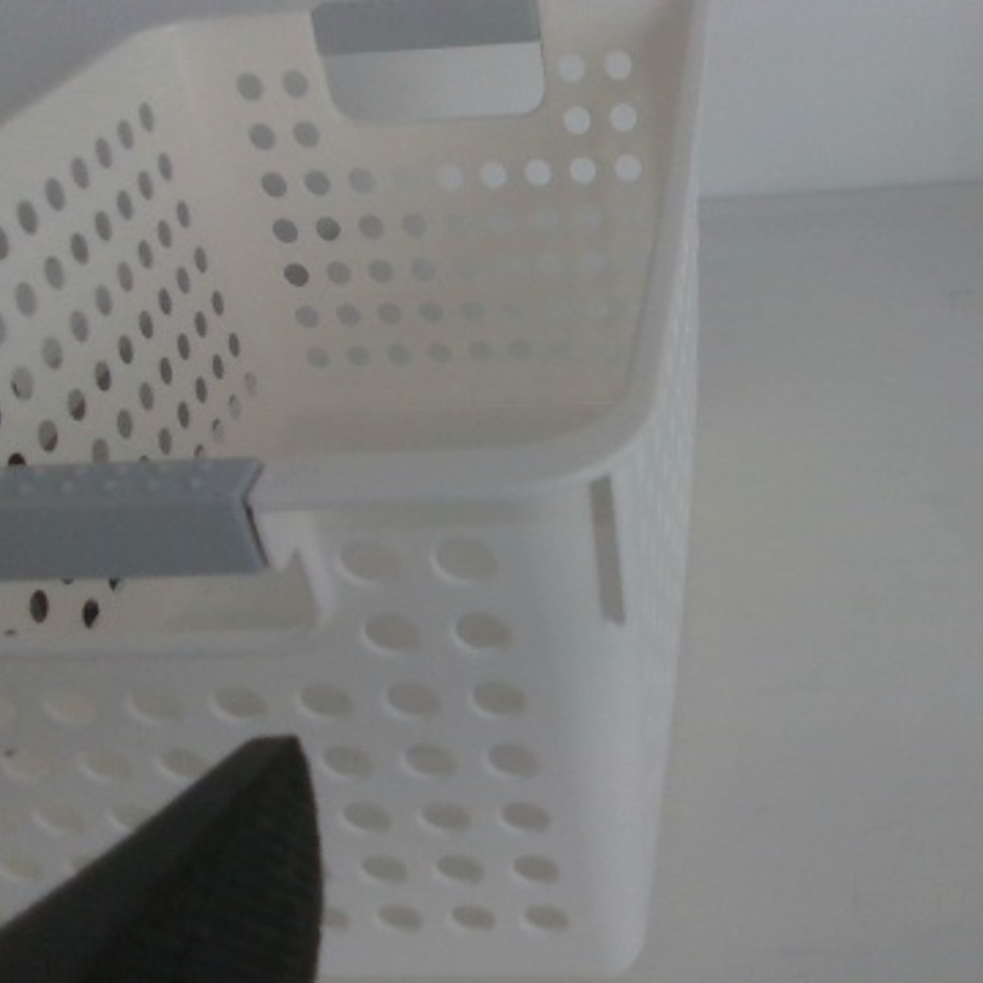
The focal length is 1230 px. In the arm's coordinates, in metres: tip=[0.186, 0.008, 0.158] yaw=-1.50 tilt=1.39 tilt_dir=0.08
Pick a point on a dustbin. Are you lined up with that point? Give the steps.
Dustbin: at (337, 410)
Going straight down, the gripper lands: below the image
Error right in the image: about -0.128 m
Error up in the image: about 0.317 m
Image right, in the arm's axes = (cos(yaw), sin(yaw)) = (cos(-1.50), sin(-1.50)) = (0.071, -0.997)
Image up, in the arm's axes = (-sin(yaw), cos(yaw)) = (0.997, 0.071)
Move = error right * image right + error up * image up = -0.128 * (0.071, -0.997) + 0.317 * (0.997, 0.071) = (0.307, 0.150) m
Target = tip + move = (0.186, 0.008) + (0.307, 0.150) = (0.493, 0.158) m
Length of the move = sqrt(0.307^2 + 0.150^2) = 0.342 m
Lined up (within 0.02 m)? 0.342 >= 0.02, so no
